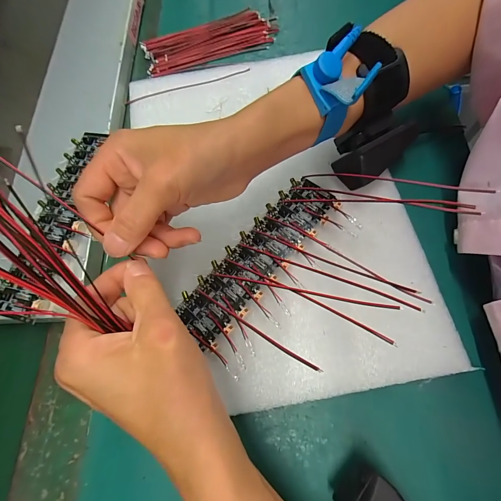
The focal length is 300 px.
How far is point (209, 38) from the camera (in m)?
0.325
